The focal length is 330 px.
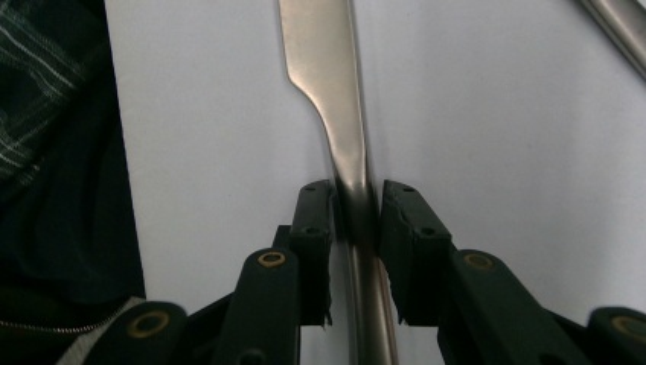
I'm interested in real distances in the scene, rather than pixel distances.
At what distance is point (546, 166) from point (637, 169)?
0.029 metres

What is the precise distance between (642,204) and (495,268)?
84 millimetres

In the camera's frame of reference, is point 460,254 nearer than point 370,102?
Yes

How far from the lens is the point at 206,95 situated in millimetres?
87

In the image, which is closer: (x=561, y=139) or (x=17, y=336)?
(x=561, y=139)

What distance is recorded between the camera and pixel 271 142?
0.088 m

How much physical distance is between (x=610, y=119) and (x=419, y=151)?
0.196ft

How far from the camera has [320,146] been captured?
0.290 feet

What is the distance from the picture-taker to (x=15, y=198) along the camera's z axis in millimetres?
176

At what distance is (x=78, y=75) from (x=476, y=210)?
0.181 metres

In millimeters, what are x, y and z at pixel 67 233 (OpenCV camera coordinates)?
(-141, 28, 182)

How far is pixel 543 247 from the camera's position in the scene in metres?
0.109

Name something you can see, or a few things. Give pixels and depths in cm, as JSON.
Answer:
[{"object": "knife", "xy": [328, 92], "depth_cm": 8.6}]

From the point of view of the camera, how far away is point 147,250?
10.8 cm

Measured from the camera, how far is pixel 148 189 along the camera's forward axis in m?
0.105

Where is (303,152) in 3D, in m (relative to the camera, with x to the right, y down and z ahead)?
(-0.005, -0.008, 0.089)

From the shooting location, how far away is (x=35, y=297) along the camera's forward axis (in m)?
0.204

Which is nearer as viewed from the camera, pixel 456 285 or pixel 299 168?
pixel 456 285
